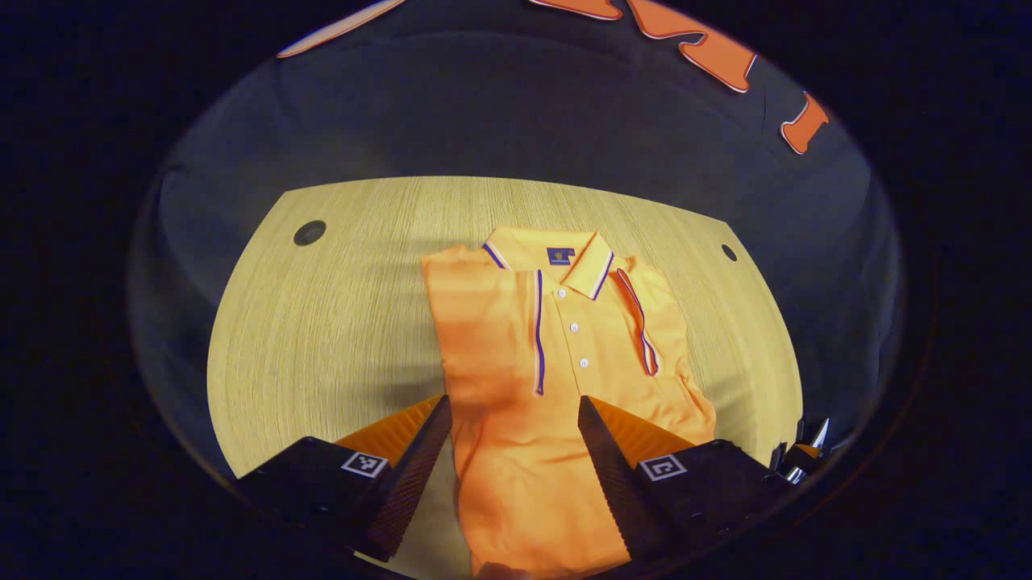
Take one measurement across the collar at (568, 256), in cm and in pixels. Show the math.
Physical size ≈ 16.4 cm
Opposite edges: (494, 230), (609, 271)
Apparent size = sqrt((609 - 494)^2 + (271 - 230)^2) = 122 px
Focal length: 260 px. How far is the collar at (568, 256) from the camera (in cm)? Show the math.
Depth = focal length * physical size / apparent size = 260 * 16.4 / 122 = 35.0 cm
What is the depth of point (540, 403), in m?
0.226
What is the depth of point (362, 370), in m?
0.215
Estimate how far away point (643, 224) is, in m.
0.429
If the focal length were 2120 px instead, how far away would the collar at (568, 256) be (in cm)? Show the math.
Depth = focal length * physical size / apparent size = 2120 * 16.4 / 122 = 285.0 cm
